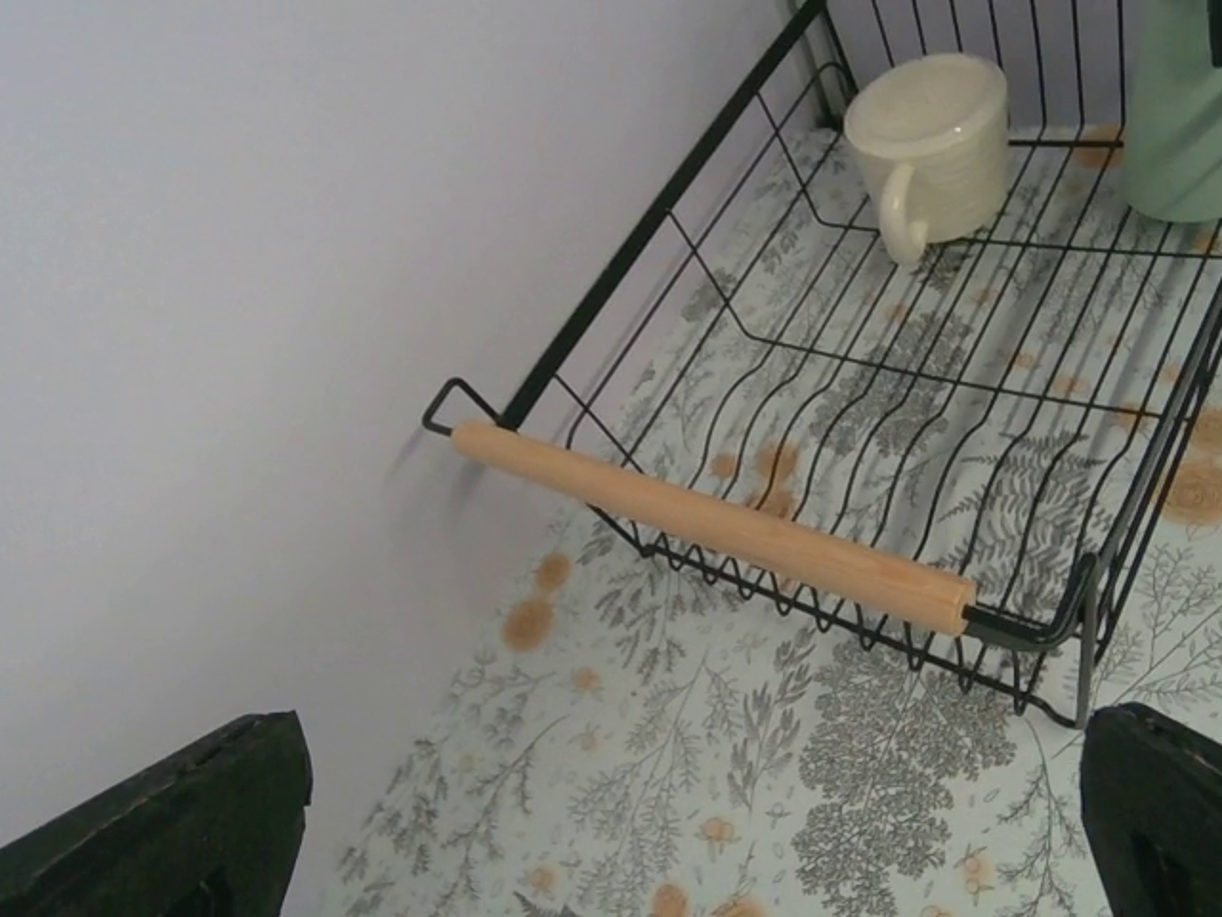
- If the cream mug were knocked straight sideways toward the closer of the photo's left and right edges, which edge would it head for, right or left?
1) left
2) right
- 2
- Pulling the dish rack at (948, 405) toward the side edge of the photo it's closest to: right or left?
1) right
2) left
- 1
